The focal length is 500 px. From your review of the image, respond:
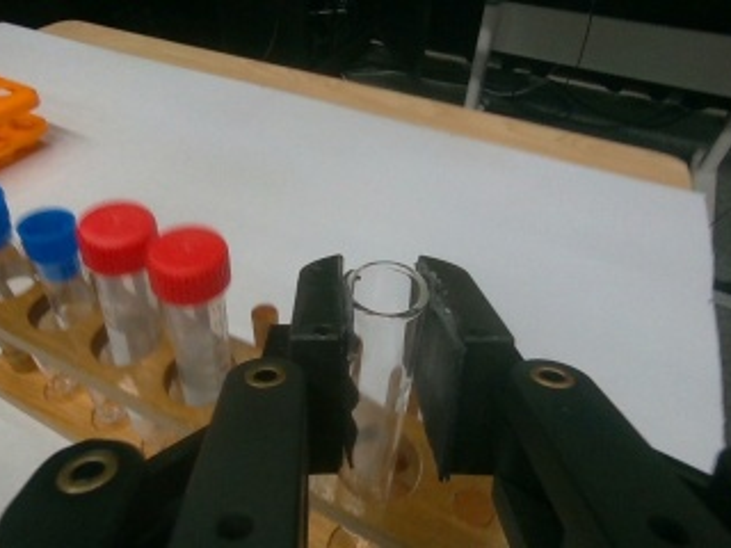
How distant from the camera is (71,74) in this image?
1.635ft

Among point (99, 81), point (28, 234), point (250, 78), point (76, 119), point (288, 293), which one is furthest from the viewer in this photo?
point (250, 78)

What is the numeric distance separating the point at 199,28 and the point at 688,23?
62.23 inches

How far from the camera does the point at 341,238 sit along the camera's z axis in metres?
0.333

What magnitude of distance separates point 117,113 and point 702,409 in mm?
488

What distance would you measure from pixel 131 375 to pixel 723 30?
2.105 m

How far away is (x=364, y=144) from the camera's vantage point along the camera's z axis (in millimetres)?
423

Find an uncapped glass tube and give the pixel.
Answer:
(380, 300)

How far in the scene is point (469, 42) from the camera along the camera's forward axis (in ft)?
6.937

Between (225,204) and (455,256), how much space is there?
0.167m

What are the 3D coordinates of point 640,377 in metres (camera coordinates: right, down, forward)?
(0.143, 0.054, 0.269)

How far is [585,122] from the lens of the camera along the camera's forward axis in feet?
6.062

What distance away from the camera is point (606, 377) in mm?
267

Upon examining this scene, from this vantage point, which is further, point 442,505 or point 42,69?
point 42,69

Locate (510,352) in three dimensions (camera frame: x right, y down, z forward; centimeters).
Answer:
(2.2, 1.2, 7.6)

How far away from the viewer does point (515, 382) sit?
71 mm

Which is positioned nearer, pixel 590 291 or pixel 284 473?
pixel 284 473

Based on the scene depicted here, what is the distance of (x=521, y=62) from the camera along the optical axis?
207.4cm
